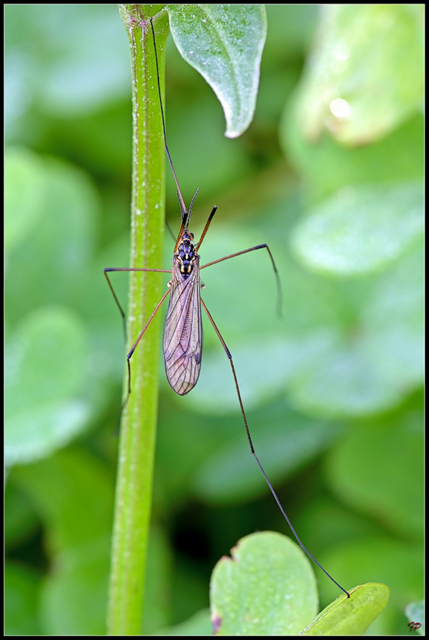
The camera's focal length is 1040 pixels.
<question>which is nearer, the crane fly seen at x=189, y=315 or the green plant stem seen at x=137, y=318</question>
<answer>The green plant stem</answer>
<question>Planning a pinch grasp on the green plant stem seen at x=137, y=318: how wide is it?</question>
<answer>About 3 millimetres</answer>
<question>Quick question, how long is the crane fly seen at x=189, y=315?</question>
<answer>About 67 millimetres</answer>
